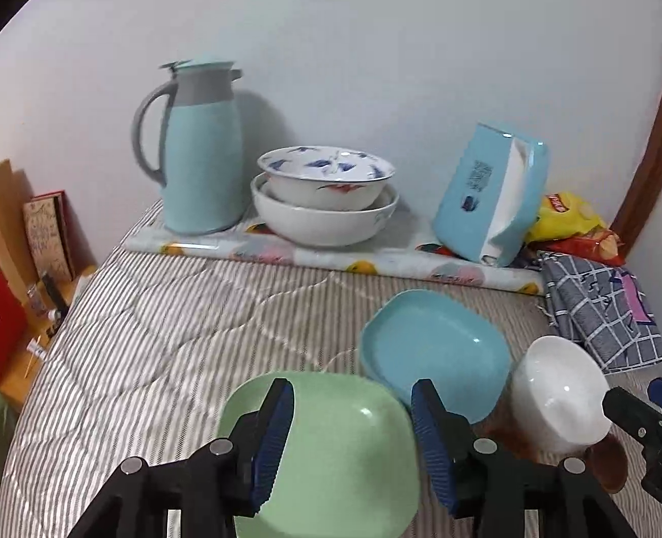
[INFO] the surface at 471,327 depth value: 31 cm
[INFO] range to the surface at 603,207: 50 cm
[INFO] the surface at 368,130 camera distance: 46 cm
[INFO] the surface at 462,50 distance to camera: 37 cm
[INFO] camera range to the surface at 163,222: 44 cm
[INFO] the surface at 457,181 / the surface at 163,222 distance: 44 cm
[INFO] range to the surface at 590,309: 30 cm
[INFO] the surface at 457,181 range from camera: 41 cm
